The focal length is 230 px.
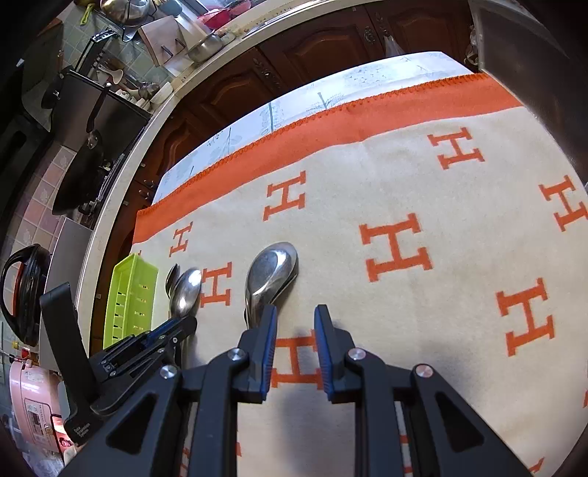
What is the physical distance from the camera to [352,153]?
197 millimetres

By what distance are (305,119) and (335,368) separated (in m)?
0.282

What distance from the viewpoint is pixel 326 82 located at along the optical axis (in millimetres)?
286

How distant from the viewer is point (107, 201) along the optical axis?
397 millimetres

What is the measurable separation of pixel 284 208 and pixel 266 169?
7.2 cm

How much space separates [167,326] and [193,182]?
24.6 centimetres

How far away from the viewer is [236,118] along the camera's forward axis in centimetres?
73.9

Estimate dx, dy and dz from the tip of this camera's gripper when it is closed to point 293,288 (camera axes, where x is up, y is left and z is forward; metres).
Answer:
(0.008, 0.002, 0.048)

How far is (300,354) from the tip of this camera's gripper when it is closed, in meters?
0.046

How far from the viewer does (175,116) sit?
0.604 meters

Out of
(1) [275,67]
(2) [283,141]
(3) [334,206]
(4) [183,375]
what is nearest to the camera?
(4) [183,375]

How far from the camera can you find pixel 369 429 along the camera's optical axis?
0.044 meters

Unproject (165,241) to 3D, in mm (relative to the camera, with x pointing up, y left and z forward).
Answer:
(18, 209, 319)

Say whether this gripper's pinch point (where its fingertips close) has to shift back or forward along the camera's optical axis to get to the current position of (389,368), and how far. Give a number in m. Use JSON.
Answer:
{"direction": "back", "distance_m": 0.054}

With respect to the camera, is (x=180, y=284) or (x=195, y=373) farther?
(x=180, y=284)

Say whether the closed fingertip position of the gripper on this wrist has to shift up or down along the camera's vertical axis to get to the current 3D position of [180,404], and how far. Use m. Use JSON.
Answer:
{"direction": "down", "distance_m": 0.018}

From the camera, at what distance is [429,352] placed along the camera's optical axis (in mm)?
112

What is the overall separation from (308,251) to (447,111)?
0.211m

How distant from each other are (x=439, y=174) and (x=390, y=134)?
0.224 ft

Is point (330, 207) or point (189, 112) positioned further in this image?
point (189, 112)

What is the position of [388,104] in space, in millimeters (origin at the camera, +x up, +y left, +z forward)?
(170, -107, 200)

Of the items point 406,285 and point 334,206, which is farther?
point 334,206

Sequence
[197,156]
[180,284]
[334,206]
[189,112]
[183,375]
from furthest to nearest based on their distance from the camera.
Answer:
1. [189,112]
2. [197,156]
3. [180,284]
4. [334,206]
5. [183,375]

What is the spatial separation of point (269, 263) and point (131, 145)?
0.769m

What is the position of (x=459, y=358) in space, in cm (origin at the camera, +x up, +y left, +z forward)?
(-6.6, -10.3, 10.0)

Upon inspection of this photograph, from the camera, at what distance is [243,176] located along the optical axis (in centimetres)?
26.9

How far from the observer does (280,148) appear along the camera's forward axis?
0.254 m
